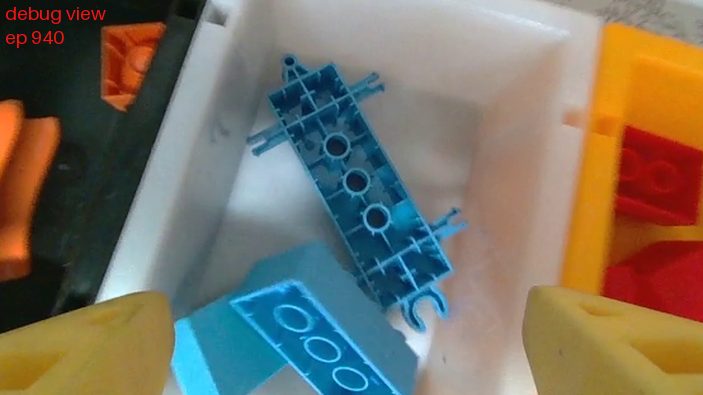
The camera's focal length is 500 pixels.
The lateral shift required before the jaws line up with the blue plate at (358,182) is 0.6 centimetres right.
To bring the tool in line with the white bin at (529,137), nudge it right.
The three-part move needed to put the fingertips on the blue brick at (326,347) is 0.6 centimetres left, 6.3 centimetres down and 4.7 centimetres forward.
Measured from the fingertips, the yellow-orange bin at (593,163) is 9.1 centimetres away.
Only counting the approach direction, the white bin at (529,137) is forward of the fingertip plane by 7.5 centimetres.
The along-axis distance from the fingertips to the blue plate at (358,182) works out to 9.7 centimetres.
